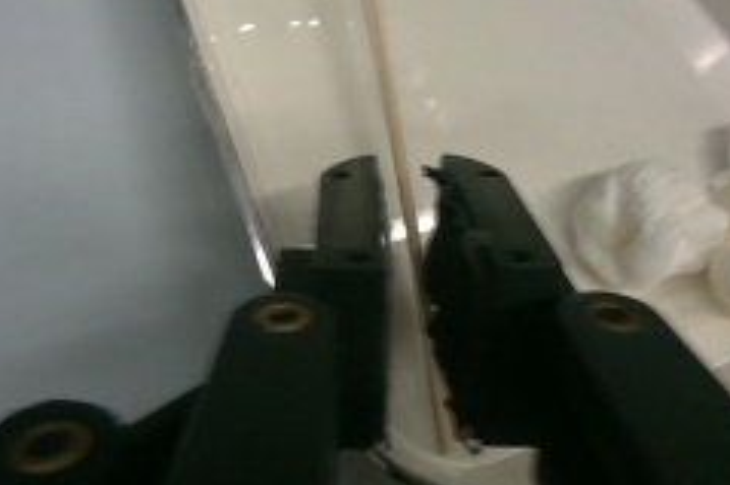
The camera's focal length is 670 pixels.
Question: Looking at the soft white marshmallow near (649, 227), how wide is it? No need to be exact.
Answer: Just about 1 inch.

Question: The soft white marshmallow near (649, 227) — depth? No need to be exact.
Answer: I'd estimate 5 inches.

